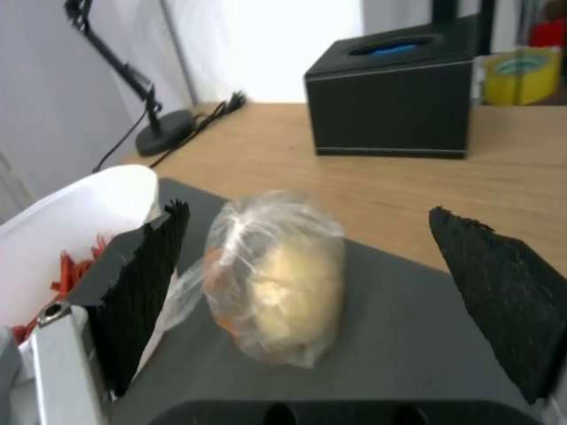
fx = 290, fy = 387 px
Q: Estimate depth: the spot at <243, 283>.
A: Approximately 21.4 centimeters.
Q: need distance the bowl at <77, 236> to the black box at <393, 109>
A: Approximately 41.8 centimeters.
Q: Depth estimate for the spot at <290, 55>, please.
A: Approximately 56.1 centimeters.
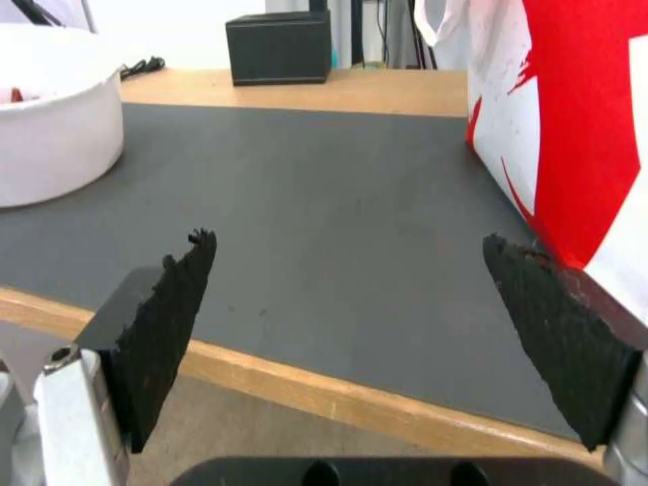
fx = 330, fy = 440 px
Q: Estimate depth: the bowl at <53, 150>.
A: Approximately 38.6 centimeters.
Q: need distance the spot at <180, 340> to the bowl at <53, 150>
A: Approximately 40.7 centimeters.
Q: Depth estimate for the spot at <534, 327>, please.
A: Approximately 10.3 centimeters.
